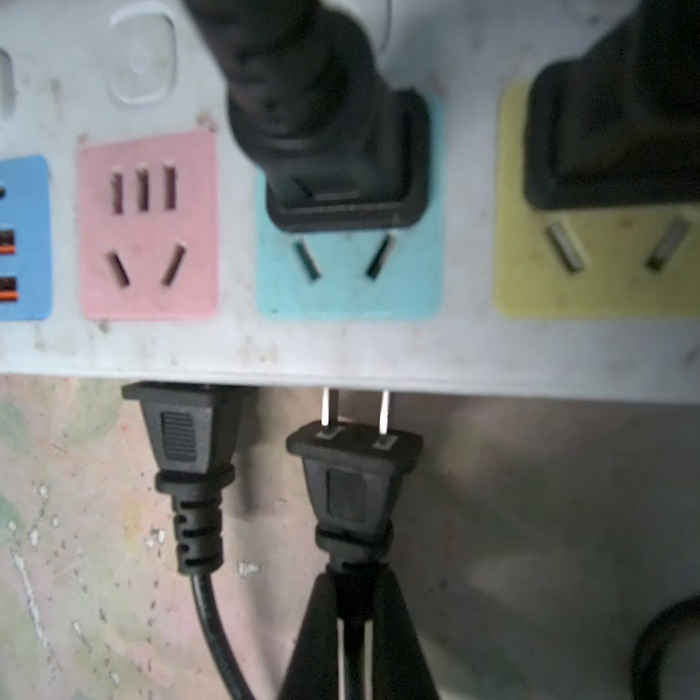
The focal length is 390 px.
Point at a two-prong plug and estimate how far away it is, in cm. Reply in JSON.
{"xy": [357, 458], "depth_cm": 8.2}
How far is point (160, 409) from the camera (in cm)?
9.2
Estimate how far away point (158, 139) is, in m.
0.080
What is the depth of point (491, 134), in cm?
6.7
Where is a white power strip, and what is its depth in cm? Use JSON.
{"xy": [31, 79], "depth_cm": 8.6}
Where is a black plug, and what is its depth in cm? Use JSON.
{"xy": [190, 414], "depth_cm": 9.1}
